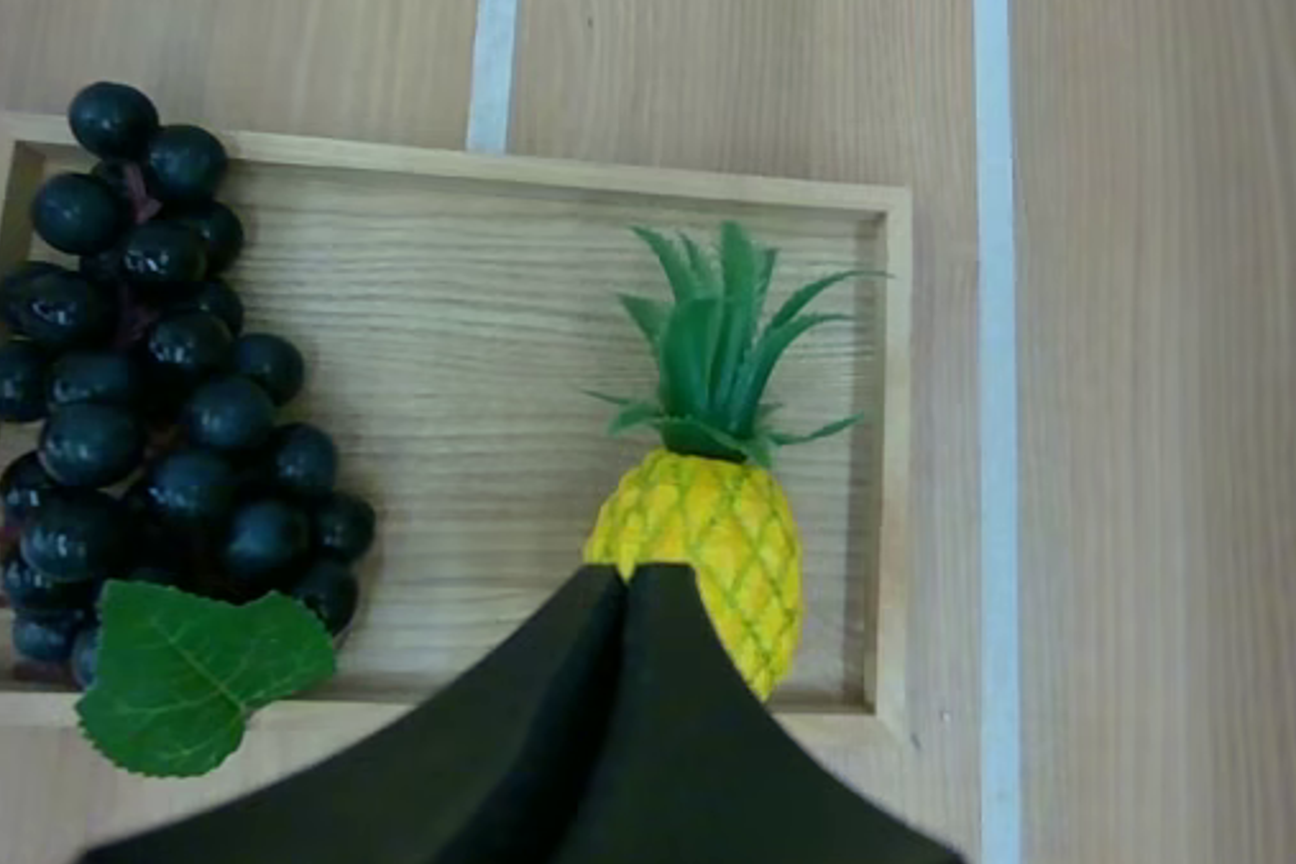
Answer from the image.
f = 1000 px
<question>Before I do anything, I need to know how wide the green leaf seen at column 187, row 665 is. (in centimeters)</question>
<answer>4.6</answer>
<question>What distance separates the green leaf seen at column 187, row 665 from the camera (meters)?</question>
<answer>0.230</answer>
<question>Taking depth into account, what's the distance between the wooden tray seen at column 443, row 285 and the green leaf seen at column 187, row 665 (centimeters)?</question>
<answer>11.9</answer>
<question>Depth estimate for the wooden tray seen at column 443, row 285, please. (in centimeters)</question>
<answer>29.3</answer>
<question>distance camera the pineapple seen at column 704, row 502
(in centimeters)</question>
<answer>23.9</answer>
